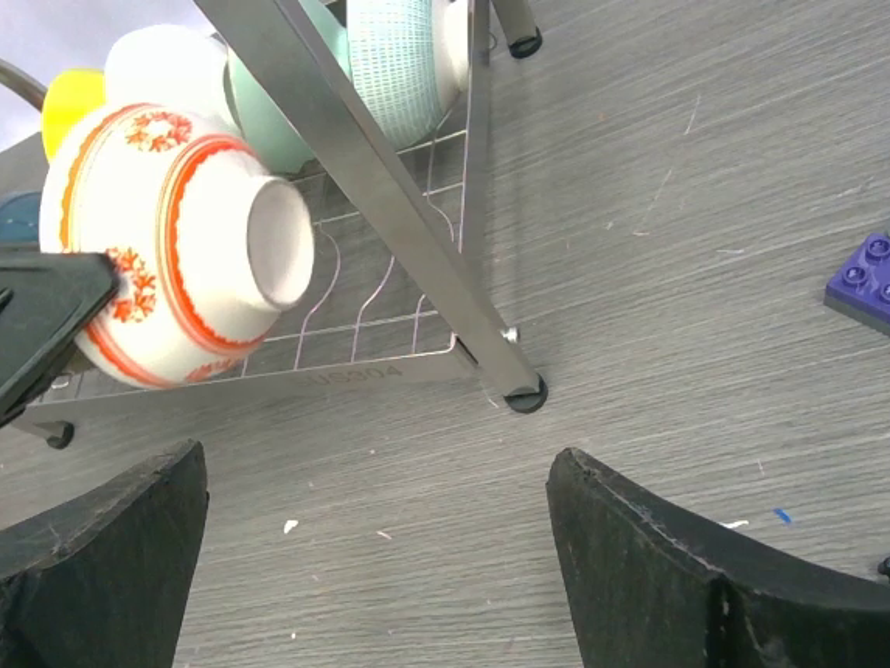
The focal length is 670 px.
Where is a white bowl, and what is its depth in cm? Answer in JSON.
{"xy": [162, 198], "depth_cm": 22.1}
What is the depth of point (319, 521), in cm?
39.8
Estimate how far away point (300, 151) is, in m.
0.41
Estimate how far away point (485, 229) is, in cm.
42.1
